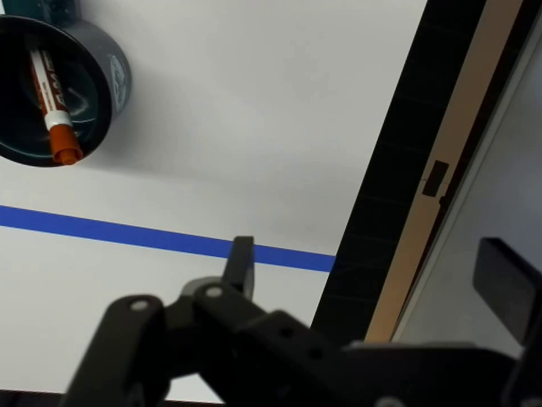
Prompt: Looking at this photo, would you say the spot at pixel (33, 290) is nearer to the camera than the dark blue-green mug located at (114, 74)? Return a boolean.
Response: False

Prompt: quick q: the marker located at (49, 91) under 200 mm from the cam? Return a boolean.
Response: False

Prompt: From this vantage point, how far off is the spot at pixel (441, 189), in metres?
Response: 1.371 m.

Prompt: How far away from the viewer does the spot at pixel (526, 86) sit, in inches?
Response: 44.5 in.

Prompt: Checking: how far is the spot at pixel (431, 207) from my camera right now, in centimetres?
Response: 139.7 cm.

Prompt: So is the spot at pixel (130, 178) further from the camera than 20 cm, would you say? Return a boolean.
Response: True

